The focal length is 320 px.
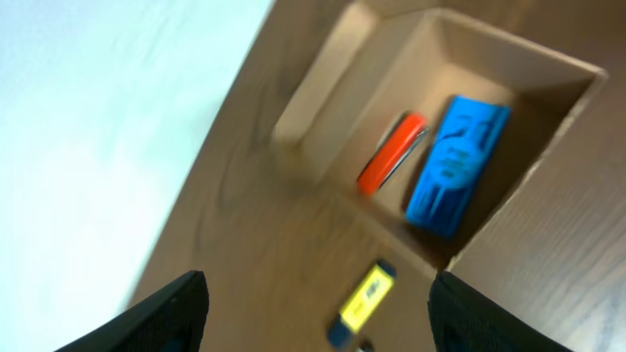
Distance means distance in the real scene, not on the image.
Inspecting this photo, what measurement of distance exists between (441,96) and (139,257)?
565mm

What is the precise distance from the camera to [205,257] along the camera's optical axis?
500 millimetres

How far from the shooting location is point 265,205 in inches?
18.03

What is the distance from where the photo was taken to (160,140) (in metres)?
0.498

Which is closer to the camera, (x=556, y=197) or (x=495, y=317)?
(x=495, y=317)

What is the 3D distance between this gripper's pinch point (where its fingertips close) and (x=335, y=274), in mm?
312

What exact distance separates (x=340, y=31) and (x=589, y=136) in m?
0.282

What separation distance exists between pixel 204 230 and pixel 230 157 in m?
0.123

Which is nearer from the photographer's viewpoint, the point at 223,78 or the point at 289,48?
the point at 289,48

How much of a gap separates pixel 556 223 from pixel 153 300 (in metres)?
0.347

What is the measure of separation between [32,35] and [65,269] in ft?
1.215

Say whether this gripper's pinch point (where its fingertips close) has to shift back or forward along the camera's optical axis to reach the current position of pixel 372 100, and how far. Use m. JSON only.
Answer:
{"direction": "forward", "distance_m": 0.206}

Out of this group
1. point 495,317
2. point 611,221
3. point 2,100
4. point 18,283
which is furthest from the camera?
point 18,283

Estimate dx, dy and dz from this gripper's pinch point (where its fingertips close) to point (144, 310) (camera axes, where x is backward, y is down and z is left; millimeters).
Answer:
(28, -5, 36)

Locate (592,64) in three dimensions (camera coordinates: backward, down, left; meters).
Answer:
(-0.299, -0.107, -0.263)

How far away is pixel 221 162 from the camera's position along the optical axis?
50.9 cm

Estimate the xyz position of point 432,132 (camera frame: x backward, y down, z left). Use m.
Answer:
(-0.360, -0.050, -0.134)

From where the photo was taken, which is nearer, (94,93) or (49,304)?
(94,93)

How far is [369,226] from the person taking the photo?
1.254 feet

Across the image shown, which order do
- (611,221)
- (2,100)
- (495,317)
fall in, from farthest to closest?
(2,100), (611,221), (495,317)

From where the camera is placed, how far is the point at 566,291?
286 millimetres

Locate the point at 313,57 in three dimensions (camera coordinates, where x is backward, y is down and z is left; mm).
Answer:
(-450, -170, 2)

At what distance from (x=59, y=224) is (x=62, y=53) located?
0.266 m

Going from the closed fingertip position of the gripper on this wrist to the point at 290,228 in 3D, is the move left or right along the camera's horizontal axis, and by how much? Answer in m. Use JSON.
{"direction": "left", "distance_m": 0.033}

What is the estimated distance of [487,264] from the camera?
0.319 meters

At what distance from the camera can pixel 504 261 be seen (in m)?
0.312

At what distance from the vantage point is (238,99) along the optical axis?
509 millimetres
